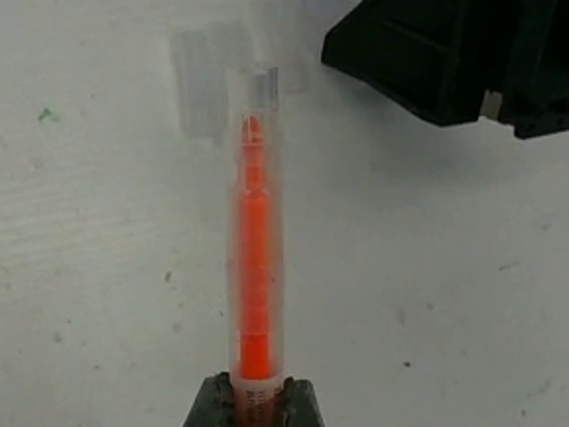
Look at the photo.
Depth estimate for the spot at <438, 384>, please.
32.1 cm
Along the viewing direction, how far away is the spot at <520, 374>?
34.1 cm
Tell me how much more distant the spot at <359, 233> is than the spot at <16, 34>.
4.4 cm
